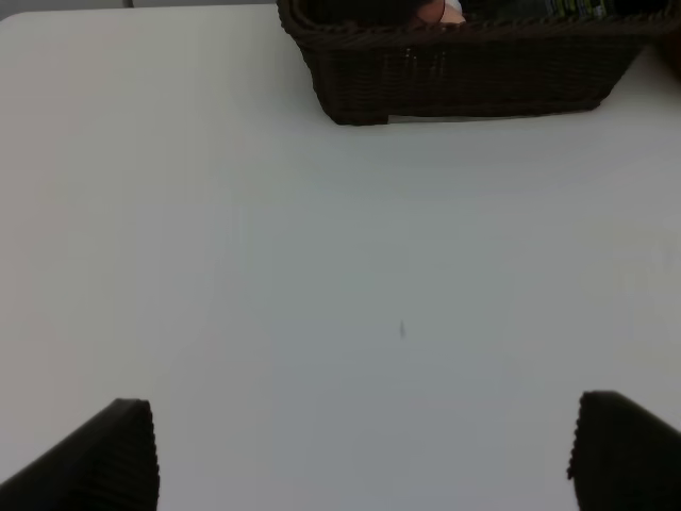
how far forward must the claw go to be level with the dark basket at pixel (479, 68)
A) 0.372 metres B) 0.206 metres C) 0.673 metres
A)

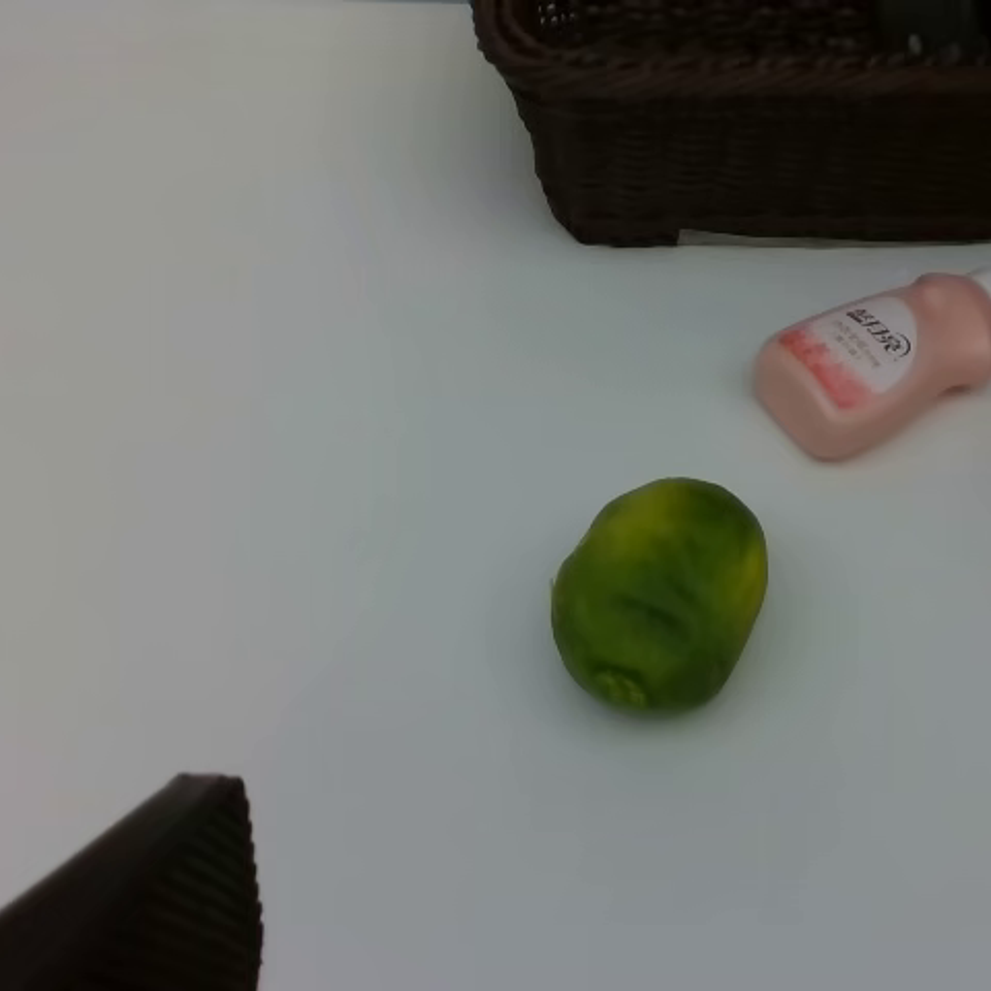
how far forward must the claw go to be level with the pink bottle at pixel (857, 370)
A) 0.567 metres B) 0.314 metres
B)

